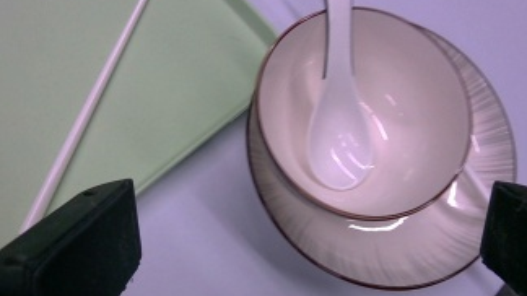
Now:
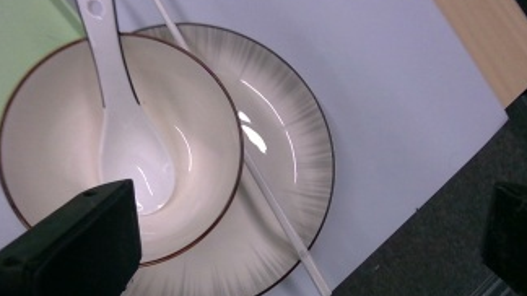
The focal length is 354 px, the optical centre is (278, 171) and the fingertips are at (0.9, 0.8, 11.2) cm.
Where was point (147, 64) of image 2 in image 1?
[368, 39]
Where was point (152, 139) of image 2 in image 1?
[356, 113]
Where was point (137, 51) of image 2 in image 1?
[358, 26]
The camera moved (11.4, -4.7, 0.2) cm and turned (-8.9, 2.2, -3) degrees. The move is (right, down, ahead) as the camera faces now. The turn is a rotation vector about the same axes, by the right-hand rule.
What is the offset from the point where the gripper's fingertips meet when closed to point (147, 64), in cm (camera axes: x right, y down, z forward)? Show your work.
Match in image 1: (368, 39)
Lens distortion: small
Without the rotation = (368, 39) rotated by (8.9, -2.2, 3) degrees = (368, -21)
Shift in x = 368 - 147 = 221 px
Pixels from centre = 368 - 278 = 90 px
Depth = (focal length × move right - pixels from centre × move ahead) / shift = (354 × 11.4 - 90 × 0.2) / 221 = (4035.6 - 18) / 221 = 4017.6 / 221 = 18.2 cm
Right of the camera = (x - centre x) × depth / focal length = (147 - 278) × 18.2 / 354 = -6.7 cm
Down from the camera = (y - centre y) × depth / focal length = (64 - 171) × 18.2 / 354 = -5.5 cm
From the fingertips = (right, down, depth) - fingertips = (-6.7, -5.5, 18.2) - (0.9, 0.8, 11.2) = (-7.6, -6.3, 7.0) cm
Between the fingers? no
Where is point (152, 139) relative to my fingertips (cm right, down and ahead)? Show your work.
Match in image 1: (356, 113)
Lens distortion: small
Without the rotation = (356, 113) rotated by (8.9, -2.2, 3) degrees = (349, 59)
Shift in x = 349 - 152 = 197 px
Pixels from centre = 349 - 278 = 71 px
Depth = (focal length × move right - pixels from centre × move ahead) / shift = (354 × 11.4 - 71 × 0.2) / 197 = (4035.6 - 14.2) / 197 = 4021.4 / 197 = 20.4 cm
Right of the camera = (x - centre x) × depth / focal length = (152 - 278) × 20.4 / 354 = -7.3 cm
Down from the camera = (y - centre y) × depth / focal length = (139 - 171) × 20.4 / 354 = -1.8 cm
From the fingertips = (right, down, depth) - fingertips = (-7.3, -1.8, 20.4) - (0.9, 0.8, 11.2) = (-8.2, -2.6, 9.2) cm
Between the fingers? no
